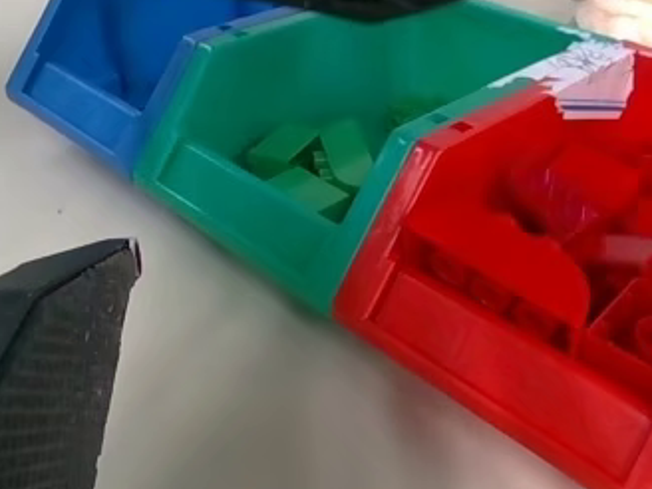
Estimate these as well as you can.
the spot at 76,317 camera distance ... 8 cm
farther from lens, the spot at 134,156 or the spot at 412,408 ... the spot at 134,156
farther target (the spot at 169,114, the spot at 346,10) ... the spot at 169,114
